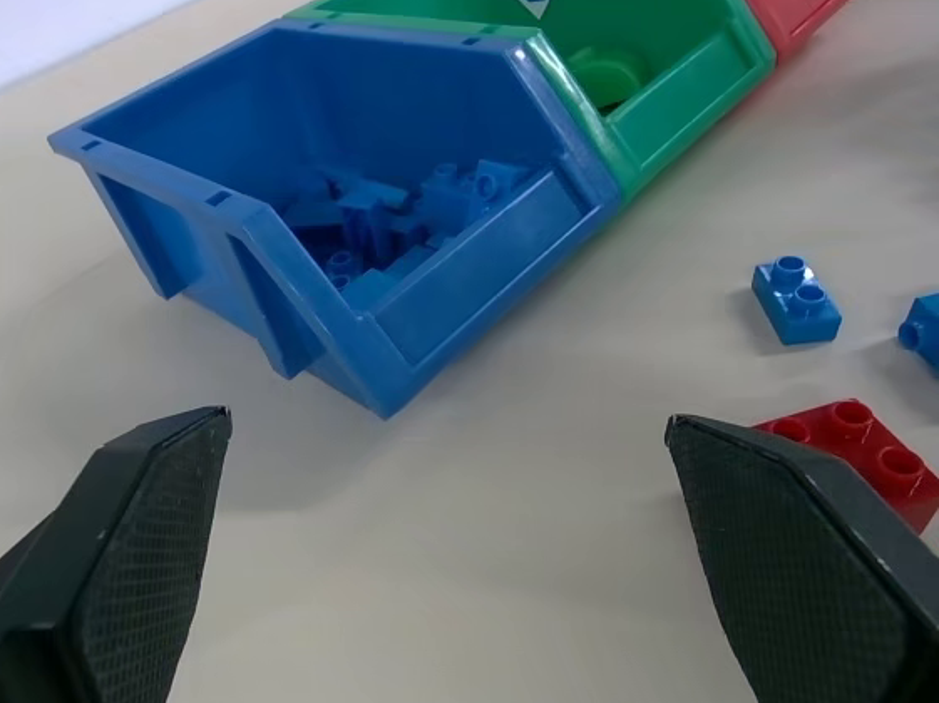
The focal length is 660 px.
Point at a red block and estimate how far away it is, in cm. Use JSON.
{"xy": [844, 431], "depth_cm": 16.7}
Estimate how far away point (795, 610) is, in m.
0.071
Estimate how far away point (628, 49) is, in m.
0.322
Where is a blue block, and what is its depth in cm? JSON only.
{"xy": [802, 315], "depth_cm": 21.3}
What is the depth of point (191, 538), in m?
0.084
